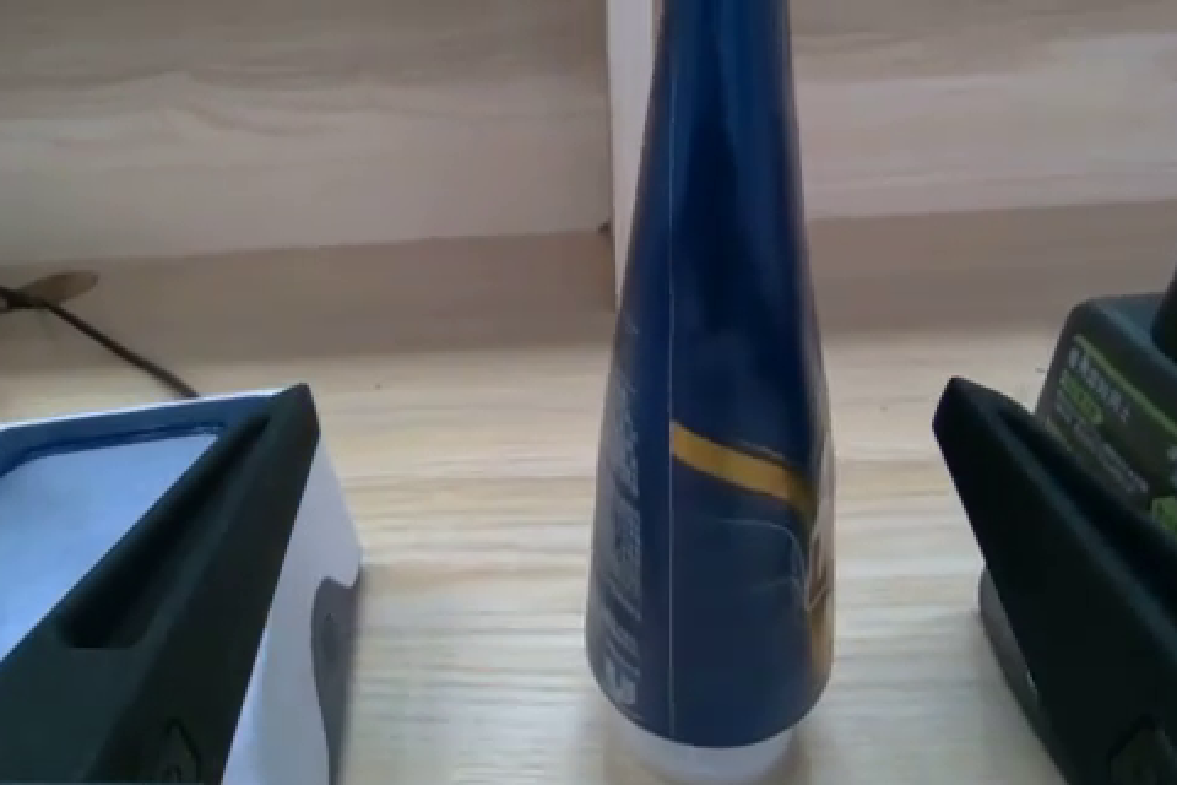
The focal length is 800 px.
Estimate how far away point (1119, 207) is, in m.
0.447
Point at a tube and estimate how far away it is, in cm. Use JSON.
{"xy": [712, 420], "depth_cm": 11.7}
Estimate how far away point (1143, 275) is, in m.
0.384
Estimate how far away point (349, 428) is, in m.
0.331
